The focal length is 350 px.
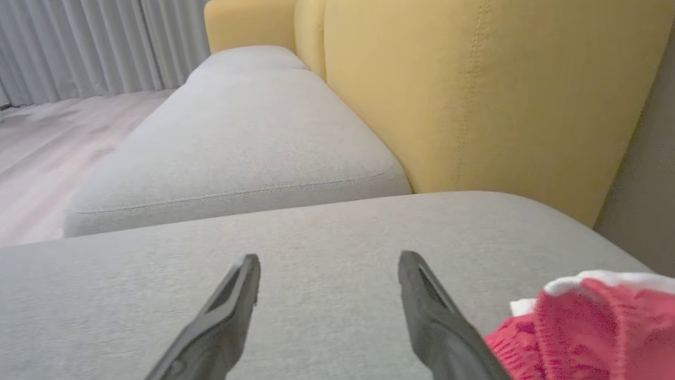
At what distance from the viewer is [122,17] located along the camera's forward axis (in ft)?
10.02

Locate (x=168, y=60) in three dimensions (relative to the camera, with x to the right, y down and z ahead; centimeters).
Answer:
(-155.0, -118.3, 326.1)

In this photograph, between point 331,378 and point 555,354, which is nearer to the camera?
point 555,354

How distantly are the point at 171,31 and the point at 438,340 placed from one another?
3736 mm

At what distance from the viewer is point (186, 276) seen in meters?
0.26

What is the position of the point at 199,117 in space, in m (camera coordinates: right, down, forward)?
(-0.303, -0.159, 0.771)

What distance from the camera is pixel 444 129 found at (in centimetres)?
51.4

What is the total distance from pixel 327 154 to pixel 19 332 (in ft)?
1.45

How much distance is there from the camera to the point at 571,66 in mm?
453

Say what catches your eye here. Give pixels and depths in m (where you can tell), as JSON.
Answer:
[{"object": "garment", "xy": [617, 370]}, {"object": "yellow backrest", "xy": [491, 75], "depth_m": 0.453}]

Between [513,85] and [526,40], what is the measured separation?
0.05 metres

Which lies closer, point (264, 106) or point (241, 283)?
point (241, 283)

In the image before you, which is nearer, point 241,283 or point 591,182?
point 241,283

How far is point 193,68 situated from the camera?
10.891 feet

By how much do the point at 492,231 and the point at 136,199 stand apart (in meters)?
0.47

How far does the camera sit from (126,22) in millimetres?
3076

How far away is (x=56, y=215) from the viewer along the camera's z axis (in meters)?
1.18

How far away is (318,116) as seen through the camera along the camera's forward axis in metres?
0.75
